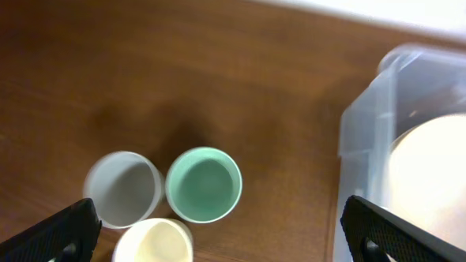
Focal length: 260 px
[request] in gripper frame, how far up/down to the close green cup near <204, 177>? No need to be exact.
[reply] Down by 6in.
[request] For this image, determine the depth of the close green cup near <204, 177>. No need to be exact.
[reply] Around 14in.
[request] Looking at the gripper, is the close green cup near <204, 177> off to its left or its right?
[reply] Left.
